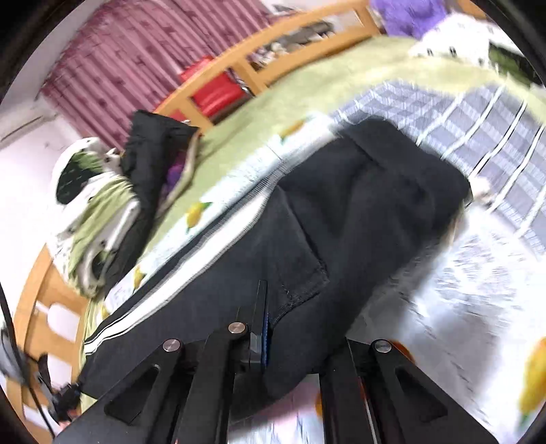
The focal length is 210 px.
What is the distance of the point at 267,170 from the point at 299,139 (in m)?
0.07

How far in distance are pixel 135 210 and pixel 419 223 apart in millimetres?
616

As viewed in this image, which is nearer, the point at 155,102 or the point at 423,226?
the point at 423,226

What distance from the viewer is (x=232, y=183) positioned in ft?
1.20

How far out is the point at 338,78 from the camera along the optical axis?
18.77 inches

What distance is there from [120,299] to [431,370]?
2.133 feet

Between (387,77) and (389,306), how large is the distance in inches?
19.78

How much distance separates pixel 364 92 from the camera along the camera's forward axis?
1.092ft

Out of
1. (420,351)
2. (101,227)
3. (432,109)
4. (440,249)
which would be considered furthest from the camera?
(101,227)

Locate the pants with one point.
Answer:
(341, 218)

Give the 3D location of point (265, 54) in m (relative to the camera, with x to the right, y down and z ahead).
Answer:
(-0.092, -1.360, 1.180)

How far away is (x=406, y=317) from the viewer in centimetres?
12.3

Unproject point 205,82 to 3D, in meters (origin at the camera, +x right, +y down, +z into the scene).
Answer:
(-0.279, -0.582, 0.627)

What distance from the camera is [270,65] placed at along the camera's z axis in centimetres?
66.1

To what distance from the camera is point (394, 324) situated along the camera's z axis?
125mm

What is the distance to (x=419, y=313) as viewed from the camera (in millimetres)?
119

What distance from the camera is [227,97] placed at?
129.2 centimetres

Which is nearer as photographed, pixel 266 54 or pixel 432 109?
pixel 432 109
